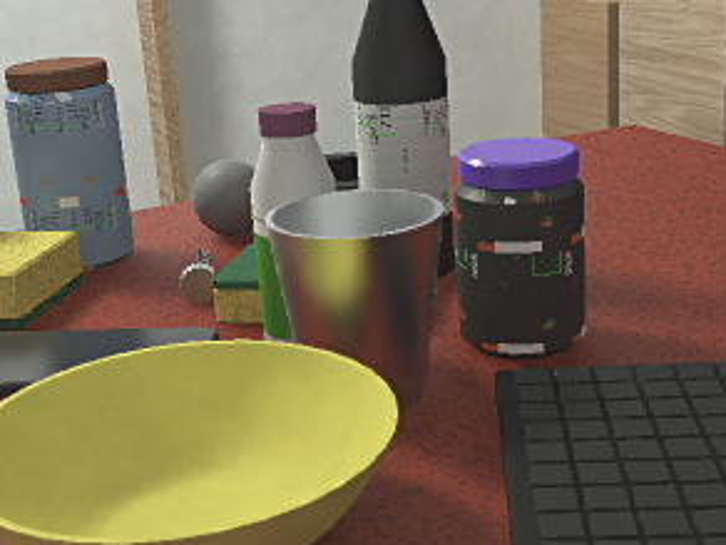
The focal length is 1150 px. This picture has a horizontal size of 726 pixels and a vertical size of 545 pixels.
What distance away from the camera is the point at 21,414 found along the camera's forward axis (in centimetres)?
48.5

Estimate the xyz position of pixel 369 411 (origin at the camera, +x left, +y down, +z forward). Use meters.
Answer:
(-0.003, 0.057, 0.475)

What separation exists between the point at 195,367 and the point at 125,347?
0.422 feet

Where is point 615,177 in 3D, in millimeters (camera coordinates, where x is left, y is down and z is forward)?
(-210, -79, 954)

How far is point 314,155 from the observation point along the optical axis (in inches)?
23.56

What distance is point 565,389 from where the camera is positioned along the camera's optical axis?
533mm

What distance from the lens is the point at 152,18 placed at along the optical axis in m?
2.861

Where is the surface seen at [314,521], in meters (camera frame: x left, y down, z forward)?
(0.016, 0.085, 0.399)

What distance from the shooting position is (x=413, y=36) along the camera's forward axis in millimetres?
697

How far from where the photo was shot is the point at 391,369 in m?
0.549

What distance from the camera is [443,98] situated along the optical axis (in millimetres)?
717

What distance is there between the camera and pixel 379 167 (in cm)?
72.0

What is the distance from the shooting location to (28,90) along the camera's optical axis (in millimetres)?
762
